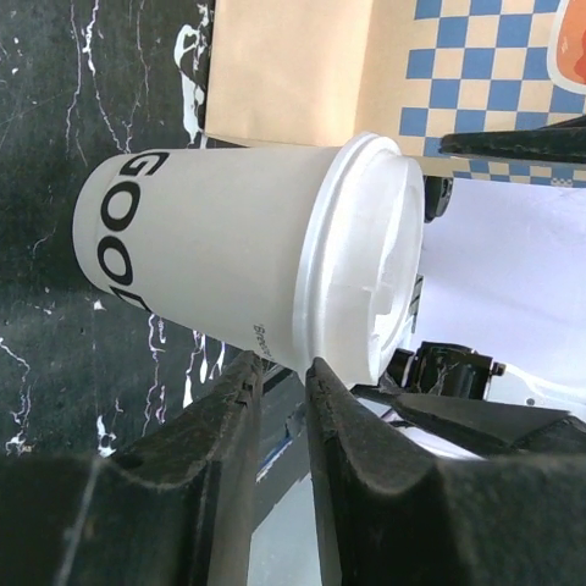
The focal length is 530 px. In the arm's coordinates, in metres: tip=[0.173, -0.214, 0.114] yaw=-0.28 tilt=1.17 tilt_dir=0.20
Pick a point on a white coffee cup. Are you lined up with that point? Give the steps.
White coffee cup: pixel (210, 250)
Where the gripper would land if lowered vertically: (24, 293)
Gap right in the picture ≈ 0.011 m
Gap up in the picture ≈ 0.024 m
Picture right, in the arm's axes = (cos(yaw), sin(yaw)) = (cos(-0.28), sin(-0.28)) = (0.961, -0.276)
Picture up, in the arm's axes = (-sin(yaw), cos(yaw)) = (0.276, 0.961)
Move = gap right · picture right + gap up · picture up = 0.011 · (0.961, -0.276) + 0.024 · (0.276, 0.961) = (0.017, 0.020) m
Goal = tip + move = (0.173, -0.214) + (0.017, 0.020) = (0.190, -0.194) m
Length of the move = √(0.017² + 0.020²) = 0.026 m
Lined up (within 0.02 m)? 0.026 ≥ 0.02, so no
